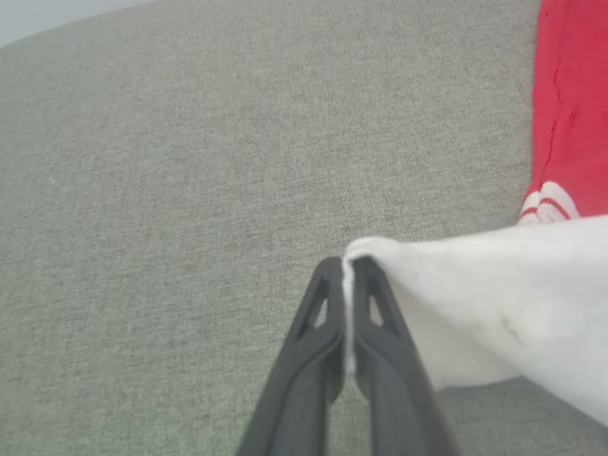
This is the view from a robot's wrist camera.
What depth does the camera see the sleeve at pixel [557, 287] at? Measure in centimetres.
Depth: 9.9 cm.
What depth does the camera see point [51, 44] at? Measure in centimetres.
Depth: 38.4 cm.
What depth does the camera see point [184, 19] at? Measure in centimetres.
Depth: 34.6 cm.
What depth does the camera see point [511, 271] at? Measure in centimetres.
Depth: 10.1 cm.
